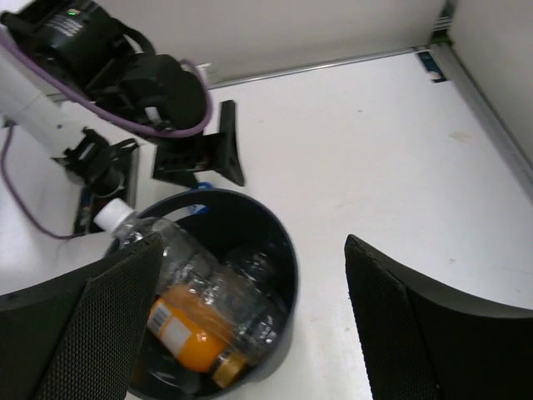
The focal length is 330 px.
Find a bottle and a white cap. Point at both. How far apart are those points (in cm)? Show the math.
Bottle: at (201, 352), depth: about 33.5 cm
White cap: at (113, 214), depth: about 33.7 cm
Difference in the image plane: about 16.9 cm
Depth difference = 33.7 - 33.5 = 0.2 cm
Total distance = sqrt(difference in the image plane^2 + depth difference^2) = sqrt(16.9^2 + 0.2^2) = 16.9 cm
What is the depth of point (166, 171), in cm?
43.9
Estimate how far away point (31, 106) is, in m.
0.46
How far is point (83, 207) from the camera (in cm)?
64.3
